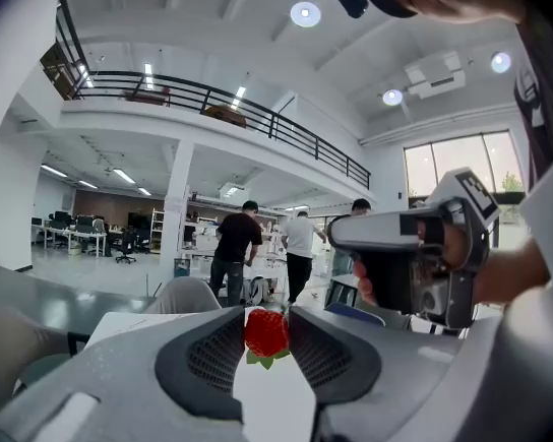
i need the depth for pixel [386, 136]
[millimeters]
4269 millimeters from the camera.
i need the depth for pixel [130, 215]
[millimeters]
4889 millimeters from the camera.
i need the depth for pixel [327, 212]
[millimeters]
6105 millimeters from the camera.
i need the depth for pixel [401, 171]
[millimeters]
4193 millimeters from the camera.
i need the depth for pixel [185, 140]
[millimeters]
1936 millimeters from the camera.
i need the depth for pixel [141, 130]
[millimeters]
1595 millimeters from the camera.
